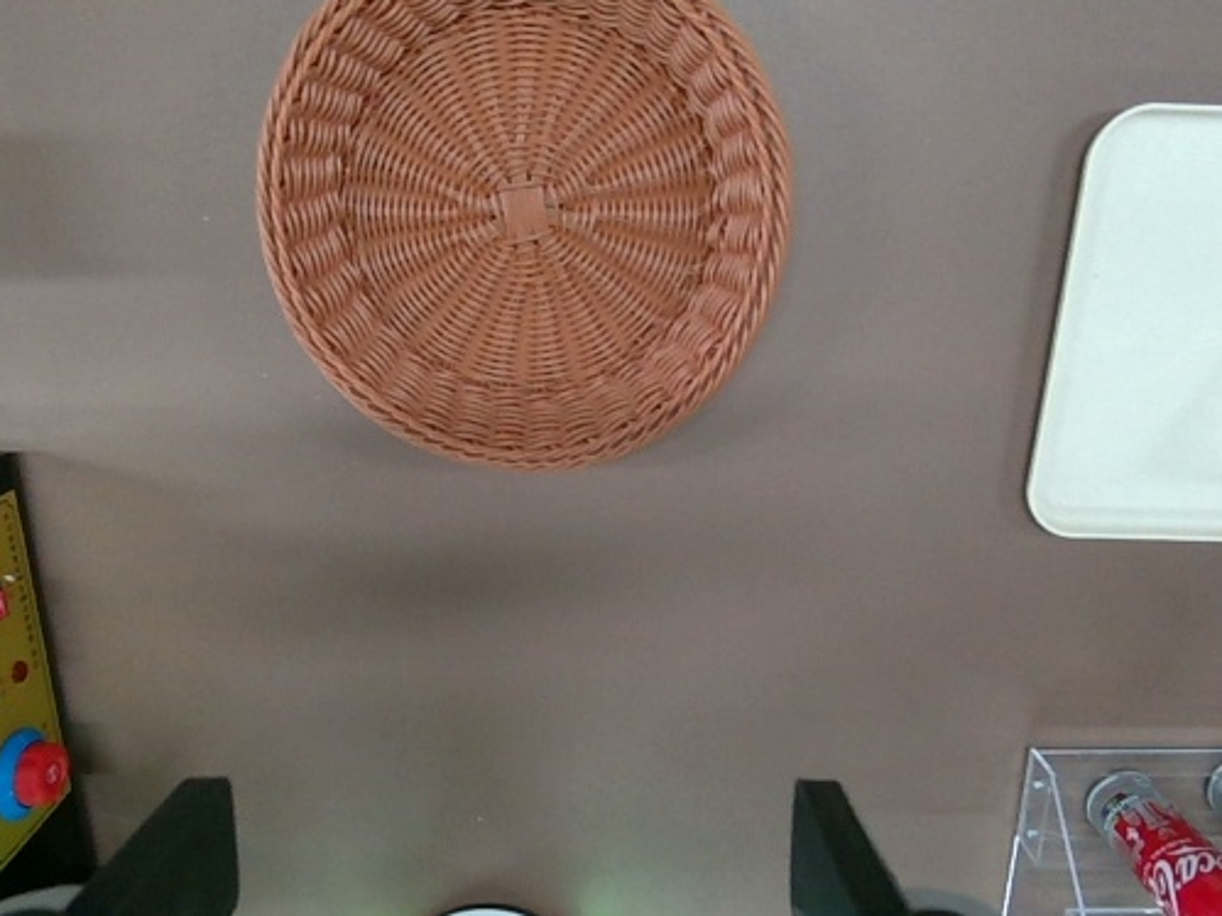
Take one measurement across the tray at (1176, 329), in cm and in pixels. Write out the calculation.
Physical size ≈ 27.0 cm
Edges: (1196, 540), (1207, 107)
Size in the image = sqrt((1207 - 1196)^2 + (540 - 107)^2) = 433 px
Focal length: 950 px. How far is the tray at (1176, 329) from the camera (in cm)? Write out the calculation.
Distance from the camera = focal length * physical size / size in the image = 950 * 27.0 / 433 = 59.2 cm
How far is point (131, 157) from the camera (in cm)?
56.4
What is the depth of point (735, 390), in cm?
60.3
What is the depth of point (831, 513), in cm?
62.8
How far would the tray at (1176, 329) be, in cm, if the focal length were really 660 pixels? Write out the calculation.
Distance from the camera = focal length * physical size / size in the image = 660 * 27.0 / 433 = 41.2 cm
